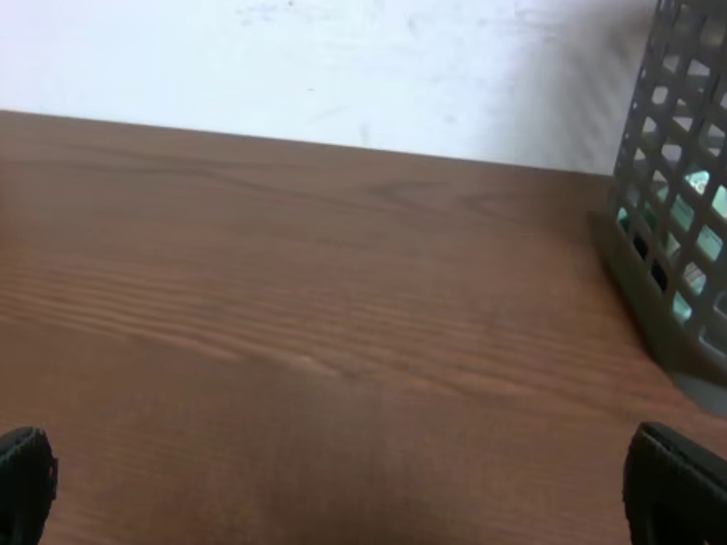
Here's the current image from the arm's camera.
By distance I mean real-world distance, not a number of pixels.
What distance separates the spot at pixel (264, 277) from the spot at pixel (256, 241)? About 5.1 centimeters.
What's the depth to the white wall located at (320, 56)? About 55.6 centimeters.
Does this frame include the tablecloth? No.
